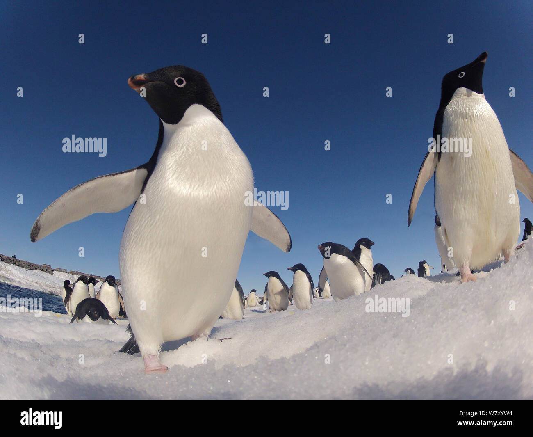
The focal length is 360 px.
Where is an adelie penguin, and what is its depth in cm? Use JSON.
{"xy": [175, 215], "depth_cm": 69.3}
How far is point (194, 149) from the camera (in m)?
0.72
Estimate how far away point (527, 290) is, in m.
0.58
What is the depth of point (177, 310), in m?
0.72
